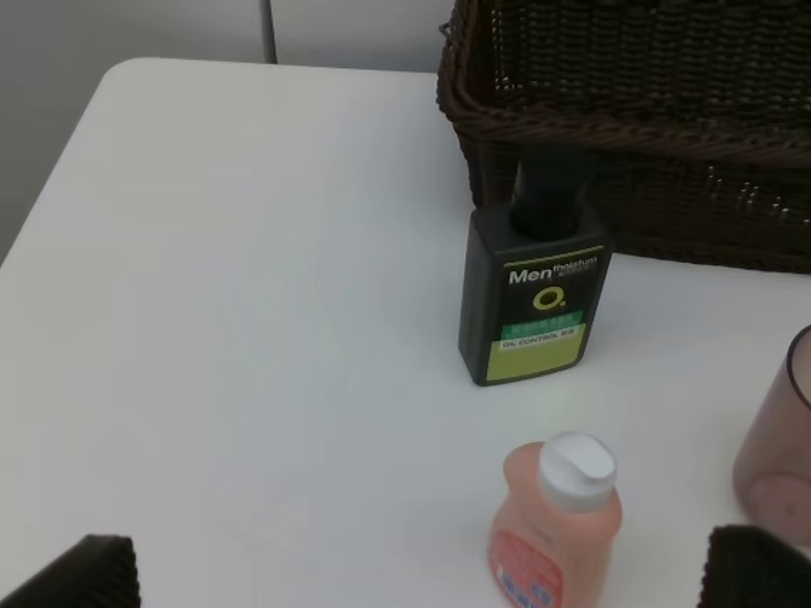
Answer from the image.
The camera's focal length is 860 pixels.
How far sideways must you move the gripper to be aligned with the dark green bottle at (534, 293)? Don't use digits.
seven centimetres right
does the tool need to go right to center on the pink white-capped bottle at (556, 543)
yes
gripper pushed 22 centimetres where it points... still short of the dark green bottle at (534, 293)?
yes
